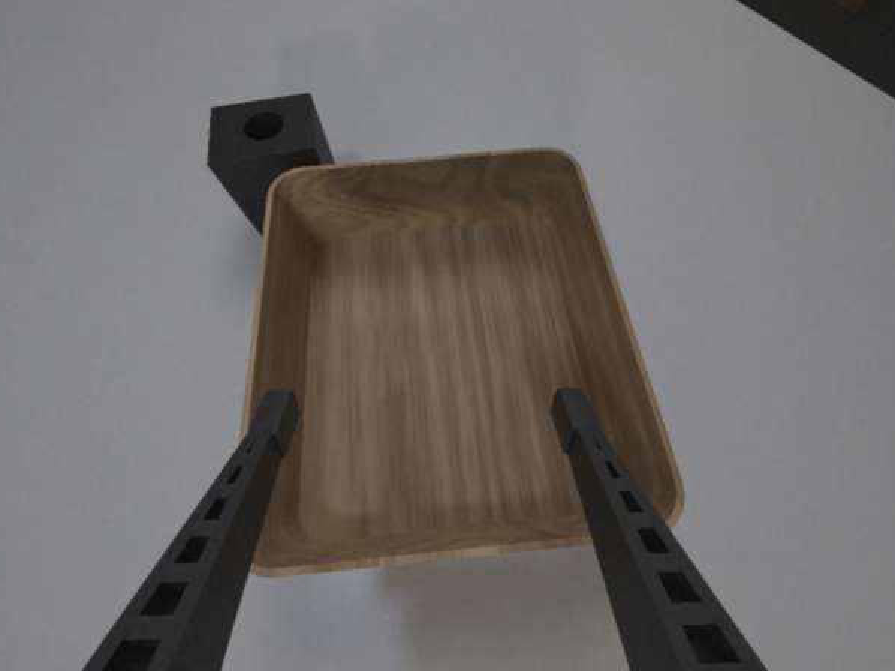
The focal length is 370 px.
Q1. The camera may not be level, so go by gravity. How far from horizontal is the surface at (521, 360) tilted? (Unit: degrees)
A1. 0

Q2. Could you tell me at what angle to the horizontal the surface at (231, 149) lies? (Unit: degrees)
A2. 0

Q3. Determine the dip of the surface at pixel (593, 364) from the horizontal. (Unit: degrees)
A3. 90

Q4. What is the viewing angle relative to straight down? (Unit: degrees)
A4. 20

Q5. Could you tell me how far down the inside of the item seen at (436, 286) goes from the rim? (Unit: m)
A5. 0.07

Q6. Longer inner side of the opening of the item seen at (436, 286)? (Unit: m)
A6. 0.19

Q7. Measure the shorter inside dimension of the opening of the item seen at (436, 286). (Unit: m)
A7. 0.17

